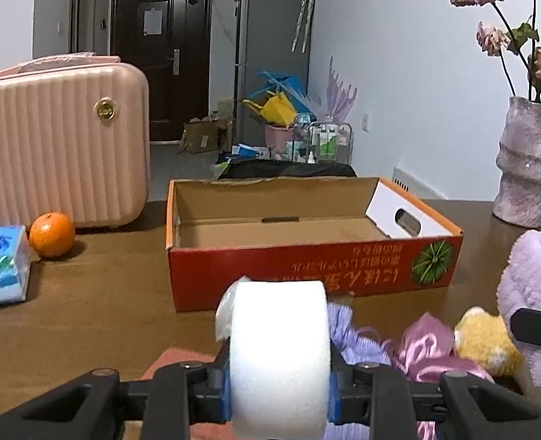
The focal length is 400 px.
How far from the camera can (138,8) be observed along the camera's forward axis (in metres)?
4.006

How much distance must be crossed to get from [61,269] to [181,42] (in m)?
4.434

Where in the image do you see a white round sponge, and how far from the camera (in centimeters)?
[278, 356], 11.1 centimeters

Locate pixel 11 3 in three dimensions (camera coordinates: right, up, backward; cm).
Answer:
(-170.8, 145.9, -196.8)

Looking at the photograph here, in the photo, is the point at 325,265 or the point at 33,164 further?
the point at 33,164

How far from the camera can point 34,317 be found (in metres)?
0.354

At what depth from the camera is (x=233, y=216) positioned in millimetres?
593

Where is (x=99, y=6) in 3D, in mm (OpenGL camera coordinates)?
(-1826, 2308, -3602)

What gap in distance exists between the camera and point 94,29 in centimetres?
349.9

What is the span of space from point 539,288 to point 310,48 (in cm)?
304.0

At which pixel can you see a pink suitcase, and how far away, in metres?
[51,151], 0.484 metres

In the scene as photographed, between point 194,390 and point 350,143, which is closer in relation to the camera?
point 194,390

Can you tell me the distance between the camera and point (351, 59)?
210.8 centimetres

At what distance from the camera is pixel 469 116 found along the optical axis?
1141 mm

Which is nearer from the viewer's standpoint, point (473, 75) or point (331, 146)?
point (473, 75)

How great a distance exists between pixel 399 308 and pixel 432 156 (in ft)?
3.688

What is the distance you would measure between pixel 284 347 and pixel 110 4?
4.926 meters

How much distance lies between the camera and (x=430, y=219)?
19.07 inches

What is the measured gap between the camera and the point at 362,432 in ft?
0.731

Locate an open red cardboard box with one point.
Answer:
[310, 232]

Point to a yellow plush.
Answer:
(483,339)
